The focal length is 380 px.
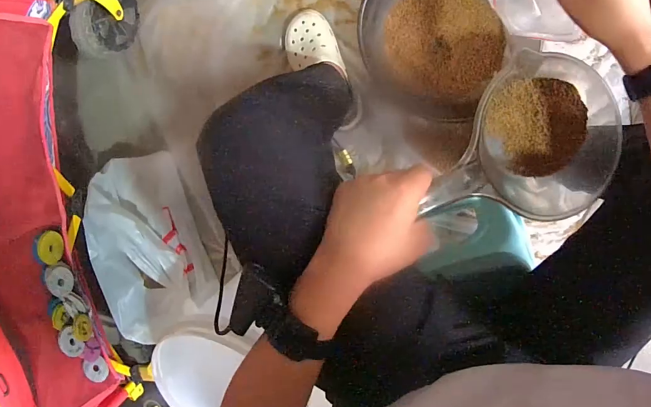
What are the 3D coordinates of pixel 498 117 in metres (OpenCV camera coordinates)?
(0.195, -0.097, 0.395)

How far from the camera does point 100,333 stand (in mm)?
779

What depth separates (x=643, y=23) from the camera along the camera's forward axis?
19.3cm

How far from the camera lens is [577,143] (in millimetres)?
367

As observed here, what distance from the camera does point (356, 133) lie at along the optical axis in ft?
2.60

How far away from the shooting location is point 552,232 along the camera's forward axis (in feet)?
2.52

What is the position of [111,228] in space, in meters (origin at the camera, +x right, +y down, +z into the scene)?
(-0.485, 0.066, 0.764)

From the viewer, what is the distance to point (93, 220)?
2.489ft

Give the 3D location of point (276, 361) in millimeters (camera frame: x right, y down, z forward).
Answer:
(-47, 140, 318)

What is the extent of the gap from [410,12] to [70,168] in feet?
3.45

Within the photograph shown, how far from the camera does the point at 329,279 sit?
32.4cm

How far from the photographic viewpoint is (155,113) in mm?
886

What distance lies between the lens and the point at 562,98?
35.2 cm

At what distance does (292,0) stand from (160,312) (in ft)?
2.49
